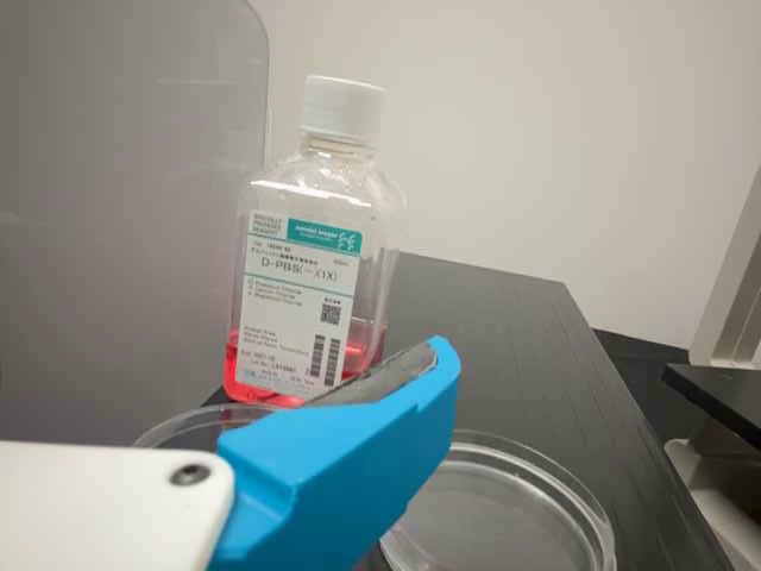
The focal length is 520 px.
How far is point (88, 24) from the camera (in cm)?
22.1
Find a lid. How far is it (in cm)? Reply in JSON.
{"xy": [339, 107], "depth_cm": 24.5}
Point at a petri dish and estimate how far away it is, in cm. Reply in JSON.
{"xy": [501, 506], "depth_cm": 23.4}
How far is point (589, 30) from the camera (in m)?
0.915
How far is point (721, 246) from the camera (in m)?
0.997
